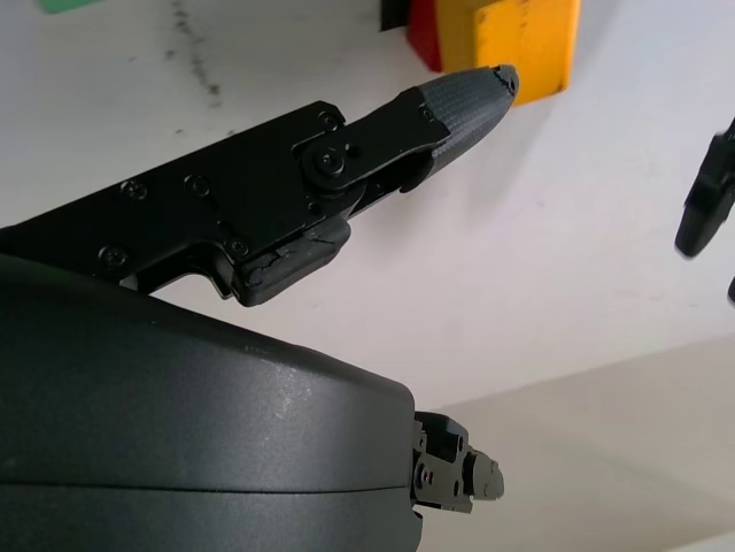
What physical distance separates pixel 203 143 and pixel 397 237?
0.571 feet

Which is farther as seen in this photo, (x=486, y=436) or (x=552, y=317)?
(x=486, y=436)

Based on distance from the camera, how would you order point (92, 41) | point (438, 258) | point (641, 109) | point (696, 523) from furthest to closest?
point (696, 523) > point (438, 258) > point (641, 109) > point (92, 41)

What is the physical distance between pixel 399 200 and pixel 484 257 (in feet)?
0.400

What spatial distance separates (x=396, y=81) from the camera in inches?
11.20

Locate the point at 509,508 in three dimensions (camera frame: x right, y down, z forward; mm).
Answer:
(197, 345, 669)

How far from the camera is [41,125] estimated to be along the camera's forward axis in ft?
0.838

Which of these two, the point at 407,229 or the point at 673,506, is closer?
the point at 407,229

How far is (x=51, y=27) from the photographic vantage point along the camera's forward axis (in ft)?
0.729

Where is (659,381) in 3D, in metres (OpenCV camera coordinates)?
(0.453, 0.167, 0.718)

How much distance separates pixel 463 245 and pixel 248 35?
251 millimetres

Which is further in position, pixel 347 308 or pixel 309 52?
pixel 347 308

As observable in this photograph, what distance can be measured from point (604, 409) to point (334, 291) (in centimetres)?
52.4

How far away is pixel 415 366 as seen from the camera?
571 mm

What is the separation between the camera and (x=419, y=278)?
443 mm

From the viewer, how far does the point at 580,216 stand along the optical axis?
421 mm

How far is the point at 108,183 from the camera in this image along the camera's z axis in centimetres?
29.2

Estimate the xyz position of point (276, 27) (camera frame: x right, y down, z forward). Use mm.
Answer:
(-55, -136, 245)

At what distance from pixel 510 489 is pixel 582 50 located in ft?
1.997

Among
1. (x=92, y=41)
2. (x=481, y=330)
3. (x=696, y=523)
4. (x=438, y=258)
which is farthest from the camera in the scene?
(x=696, y=523)

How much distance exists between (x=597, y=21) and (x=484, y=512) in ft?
2.110

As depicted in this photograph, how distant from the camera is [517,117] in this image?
1.064ft

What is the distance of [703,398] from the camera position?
0.704 m
